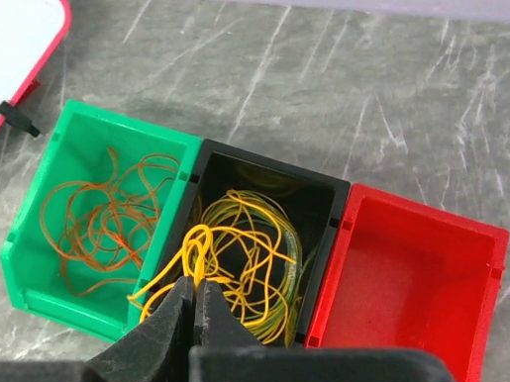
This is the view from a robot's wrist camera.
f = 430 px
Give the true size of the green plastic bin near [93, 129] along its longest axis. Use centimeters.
About 18.1 centimeters
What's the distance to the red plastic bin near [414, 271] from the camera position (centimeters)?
About 38.8 centimeters
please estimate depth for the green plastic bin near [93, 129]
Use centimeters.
About 37.6 centimeters
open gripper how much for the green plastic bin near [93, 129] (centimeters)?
About 11.7 centimeters
